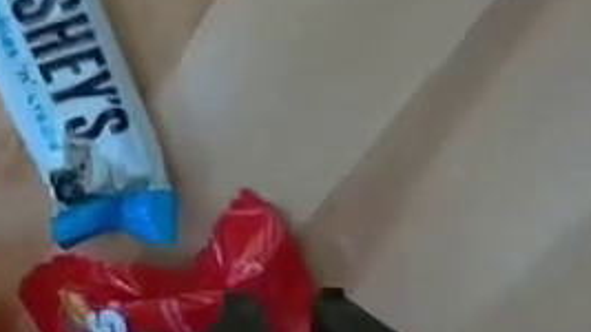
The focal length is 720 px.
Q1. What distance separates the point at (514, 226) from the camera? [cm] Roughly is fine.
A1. 16

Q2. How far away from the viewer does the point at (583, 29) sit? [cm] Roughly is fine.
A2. 14

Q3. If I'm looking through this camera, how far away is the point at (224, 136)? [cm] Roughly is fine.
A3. 16

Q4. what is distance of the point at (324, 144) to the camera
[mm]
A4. 155

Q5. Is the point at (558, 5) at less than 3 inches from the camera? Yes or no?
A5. no

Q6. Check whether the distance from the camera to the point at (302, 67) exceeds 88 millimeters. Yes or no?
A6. yes

